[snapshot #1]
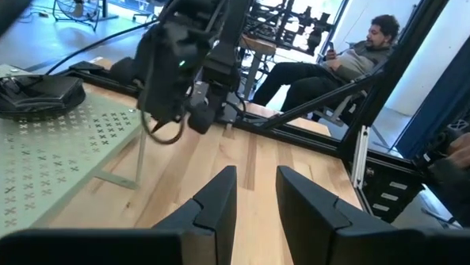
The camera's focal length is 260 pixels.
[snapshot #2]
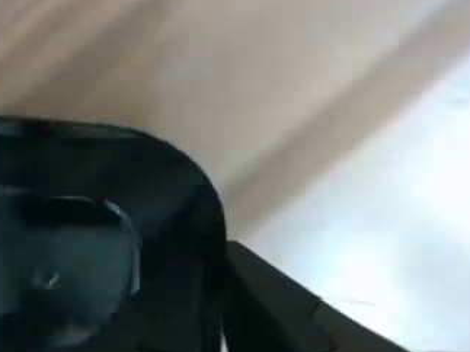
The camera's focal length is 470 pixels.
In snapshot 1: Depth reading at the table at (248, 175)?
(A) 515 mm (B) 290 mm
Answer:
A
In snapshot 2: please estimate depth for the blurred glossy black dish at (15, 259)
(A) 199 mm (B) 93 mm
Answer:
B
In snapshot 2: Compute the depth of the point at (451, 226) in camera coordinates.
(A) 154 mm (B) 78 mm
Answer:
A
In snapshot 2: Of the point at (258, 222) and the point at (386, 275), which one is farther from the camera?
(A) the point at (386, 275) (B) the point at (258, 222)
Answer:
A
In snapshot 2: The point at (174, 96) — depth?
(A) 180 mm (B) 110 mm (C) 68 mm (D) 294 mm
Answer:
B
